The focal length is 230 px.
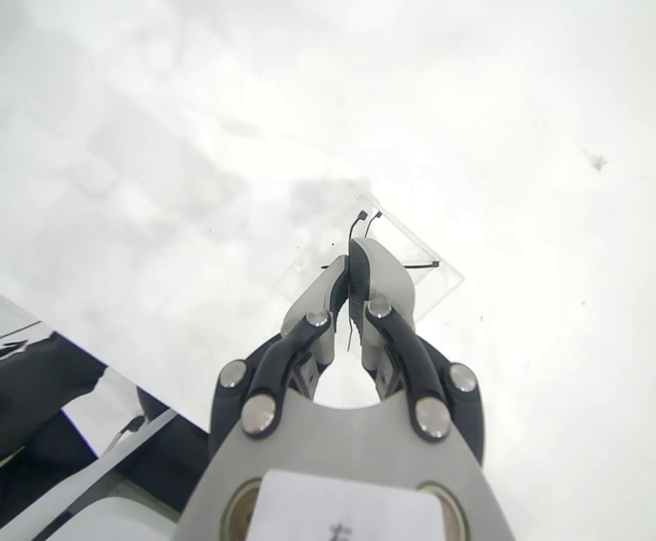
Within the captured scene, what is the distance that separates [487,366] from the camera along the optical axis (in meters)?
0.202

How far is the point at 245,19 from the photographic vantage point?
0.165m

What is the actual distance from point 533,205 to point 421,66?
0.132 m

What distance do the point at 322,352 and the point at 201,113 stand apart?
0.205m

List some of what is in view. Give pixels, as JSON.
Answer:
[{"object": "thin black zip tie", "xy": [349, 334]}]

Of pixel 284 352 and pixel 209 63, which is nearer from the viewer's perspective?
pixel 284 352

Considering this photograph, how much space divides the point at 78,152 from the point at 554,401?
1.531 ft

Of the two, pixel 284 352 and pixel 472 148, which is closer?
pixel 284 352

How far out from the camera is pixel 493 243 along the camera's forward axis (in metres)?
0.180

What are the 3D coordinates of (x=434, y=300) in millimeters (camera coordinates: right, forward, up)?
(74, 194, -41)

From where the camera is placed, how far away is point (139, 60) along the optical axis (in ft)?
0.576

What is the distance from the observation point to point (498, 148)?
16.7 cm

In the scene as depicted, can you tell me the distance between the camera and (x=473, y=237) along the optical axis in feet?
0.593

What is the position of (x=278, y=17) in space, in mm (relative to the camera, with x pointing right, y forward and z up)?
(-50, 163, 168)

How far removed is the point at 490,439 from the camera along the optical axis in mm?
216

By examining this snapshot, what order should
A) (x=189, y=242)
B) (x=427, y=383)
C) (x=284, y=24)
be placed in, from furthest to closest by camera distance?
(x=189, y=242)
(x=284, y=24)
(x=427, y=383)

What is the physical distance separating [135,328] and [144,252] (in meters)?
0.080

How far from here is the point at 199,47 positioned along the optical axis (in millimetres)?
171
